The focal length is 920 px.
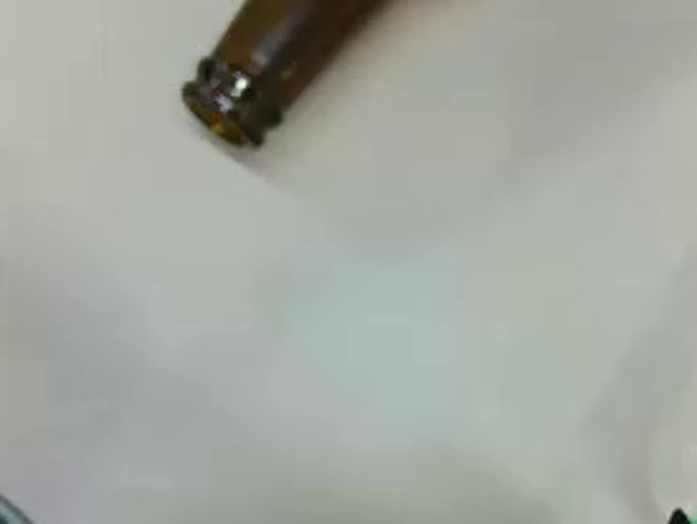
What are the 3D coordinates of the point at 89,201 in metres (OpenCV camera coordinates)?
(-0.052, -0.013, 0.183)

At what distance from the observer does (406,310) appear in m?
0.185

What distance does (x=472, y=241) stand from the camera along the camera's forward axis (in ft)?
0.612

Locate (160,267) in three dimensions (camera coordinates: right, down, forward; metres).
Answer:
(-0.037, 0.001, 0.183)

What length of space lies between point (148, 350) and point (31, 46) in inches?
2.72

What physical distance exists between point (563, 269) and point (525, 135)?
2.9 cm

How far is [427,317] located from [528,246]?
2.6cm

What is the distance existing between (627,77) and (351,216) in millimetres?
67

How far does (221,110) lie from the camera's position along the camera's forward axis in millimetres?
179

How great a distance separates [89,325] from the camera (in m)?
0.181

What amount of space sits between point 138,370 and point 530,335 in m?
0.080

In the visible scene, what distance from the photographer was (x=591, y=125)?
19.0 cm

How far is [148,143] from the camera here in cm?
18.5

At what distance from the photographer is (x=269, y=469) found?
0.181 metres

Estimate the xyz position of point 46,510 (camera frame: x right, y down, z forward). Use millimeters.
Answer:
(-62, 50, 177)

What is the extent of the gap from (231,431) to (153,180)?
5.3 centimetres

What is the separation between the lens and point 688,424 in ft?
0.602

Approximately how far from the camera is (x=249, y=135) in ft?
0.595
